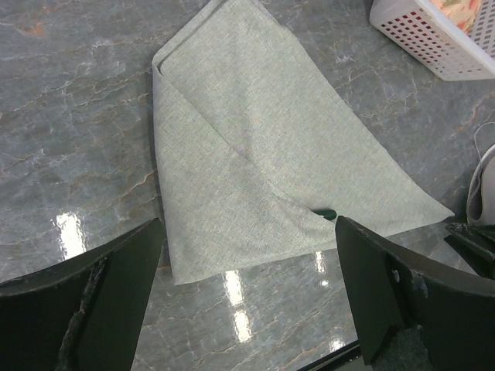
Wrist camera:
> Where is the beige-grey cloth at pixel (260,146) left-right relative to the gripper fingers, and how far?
Right 12 mm
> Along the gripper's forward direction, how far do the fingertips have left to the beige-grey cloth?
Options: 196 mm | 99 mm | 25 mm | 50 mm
196 mm
